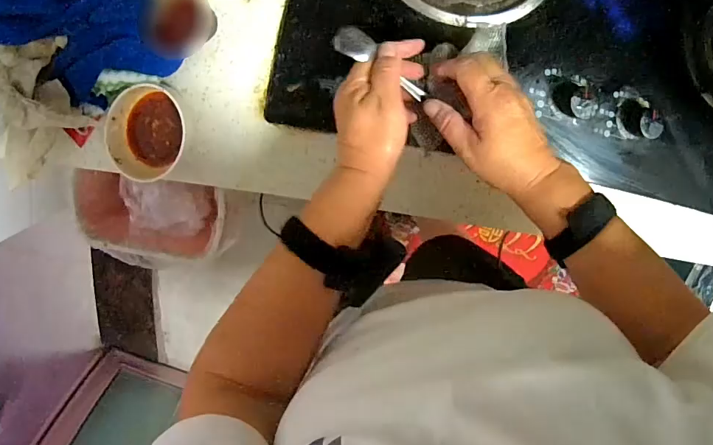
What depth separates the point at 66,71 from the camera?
41.9cm

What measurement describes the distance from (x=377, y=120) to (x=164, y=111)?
0.898 ft

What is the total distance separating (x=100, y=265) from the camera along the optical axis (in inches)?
57.11

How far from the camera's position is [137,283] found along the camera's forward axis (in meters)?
1.40

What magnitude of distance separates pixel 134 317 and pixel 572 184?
144.5 cm

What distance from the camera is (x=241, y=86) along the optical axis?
18.72 inches

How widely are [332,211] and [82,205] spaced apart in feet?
1.51

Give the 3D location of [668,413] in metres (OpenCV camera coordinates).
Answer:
(0.150, 0.095, 0.169)

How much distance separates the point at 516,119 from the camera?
352 millimetres

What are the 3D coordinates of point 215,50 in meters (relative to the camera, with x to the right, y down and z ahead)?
(-0.164, -0.189, 0.466)

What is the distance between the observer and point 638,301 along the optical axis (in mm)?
313

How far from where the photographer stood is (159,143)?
1.577ft

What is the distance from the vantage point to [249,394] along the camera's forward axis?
1.000ft

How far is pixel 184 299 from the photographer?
1.44 m

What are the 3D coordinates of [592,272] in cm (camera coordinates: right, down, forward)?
(19.5, 4.2, 34.0)
